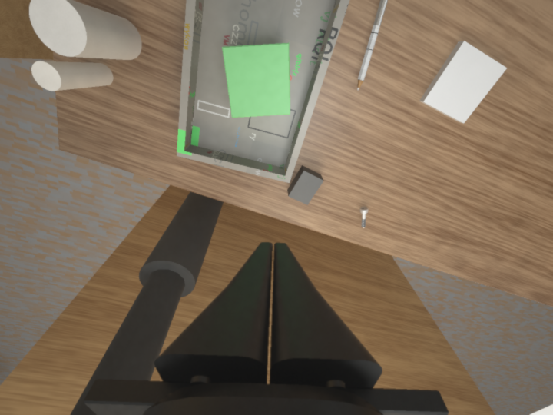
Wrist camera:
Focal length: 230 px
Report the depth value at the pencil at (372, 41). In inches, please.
9.3 in

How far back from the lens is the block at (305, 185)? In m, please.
0.303 m

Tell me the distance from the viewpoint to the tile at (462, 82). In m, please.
0.257 m

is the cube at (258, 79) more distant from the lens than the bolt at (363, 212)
No

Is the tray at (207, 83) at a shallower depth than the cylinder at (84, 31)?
No

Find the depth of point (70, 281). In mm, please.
1585 mm

